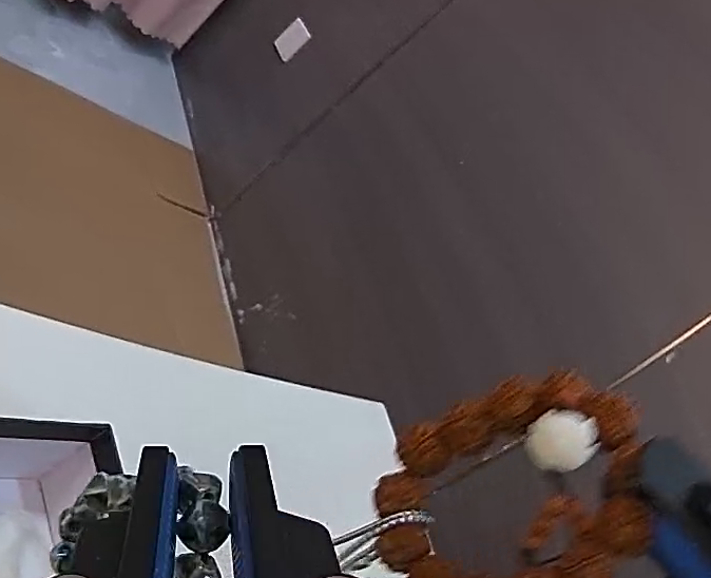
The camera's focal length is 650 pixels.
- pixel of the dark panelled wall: (x=563, y=156)
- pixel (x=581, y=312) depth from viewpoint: 825 mm
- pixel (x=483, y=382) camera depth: 883 mm
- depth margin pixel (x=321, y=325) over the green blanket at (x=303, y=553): not in frame
